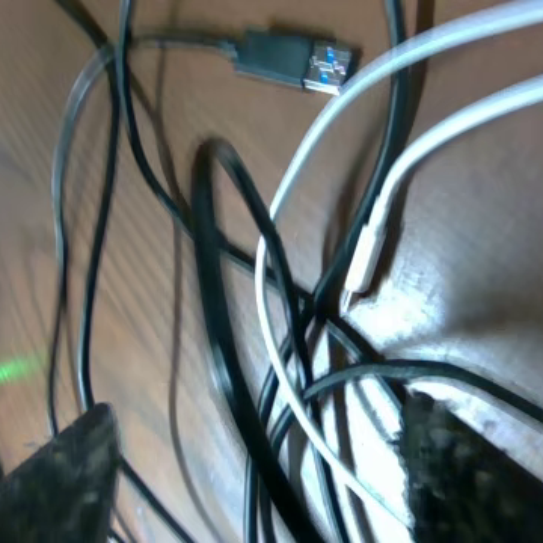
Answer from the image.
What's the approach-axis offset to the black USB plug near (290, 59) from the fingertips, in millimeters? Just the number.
92

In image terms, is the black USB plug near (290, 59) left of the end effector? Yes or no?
No

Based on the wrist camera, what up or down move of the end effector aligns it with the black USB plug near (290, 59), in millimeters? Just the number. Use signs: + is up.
67

